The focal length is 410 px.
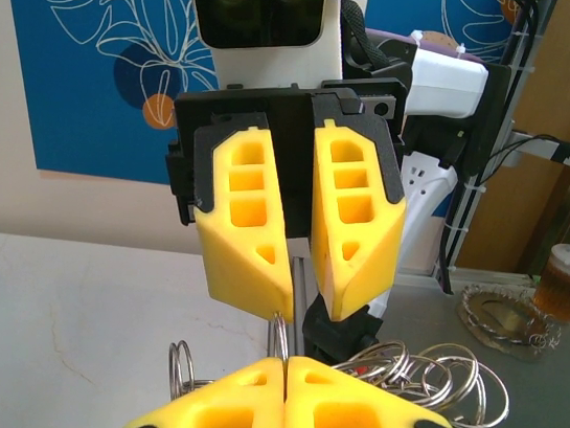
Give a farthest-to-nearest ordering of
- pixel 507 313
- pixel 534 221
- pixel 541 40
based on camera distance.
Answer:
pixel 534 221
pixel 507 313
pixel 541 40

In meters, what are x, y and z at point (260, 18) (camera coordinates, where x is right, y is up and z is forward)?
(-0.008, 0.066, 0.139)

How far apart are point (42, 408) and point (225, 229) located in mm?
491

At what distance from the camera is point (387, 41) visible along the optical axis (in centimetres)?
29.0

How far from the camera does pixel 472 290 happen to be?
78.3 cm

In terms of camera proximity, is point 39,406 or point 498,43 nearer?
point 39,406

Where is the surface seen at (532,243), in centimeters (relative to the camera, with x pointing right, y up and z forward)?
(63.9, -7.6, 105.8)

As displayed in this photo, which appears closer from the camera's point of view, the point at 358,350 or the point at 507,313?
the point at 358,350

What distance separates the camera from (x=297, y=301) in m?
0.677

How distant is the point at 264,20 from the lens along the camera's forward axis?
0.460ft

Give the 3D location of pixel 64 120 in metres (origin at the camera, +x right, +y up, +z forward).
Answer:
(-0.383, 0.162, 0.710)

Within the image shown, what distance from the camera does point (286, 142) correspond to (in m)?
0.165

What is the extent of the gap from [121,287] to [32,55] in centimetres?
40.2

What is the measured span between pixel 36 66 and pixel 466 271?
0.890 m

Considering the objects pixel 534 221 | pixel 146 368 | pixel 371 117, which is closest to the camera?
pixel 371 117

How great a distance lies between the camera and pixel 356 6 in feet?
0.808

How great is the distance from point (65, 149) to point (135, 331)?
363mm

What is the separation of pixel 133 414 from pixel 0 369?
18.7cm

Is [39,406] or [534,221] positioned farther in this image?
[534,221]

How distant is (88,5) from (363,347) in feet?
2.083

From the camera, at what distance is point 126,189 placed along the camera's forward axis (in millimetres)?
765

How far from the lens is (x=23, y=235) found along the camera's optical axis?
0.809 meters

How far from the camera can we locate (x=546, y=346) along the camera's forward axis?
676 millimetres
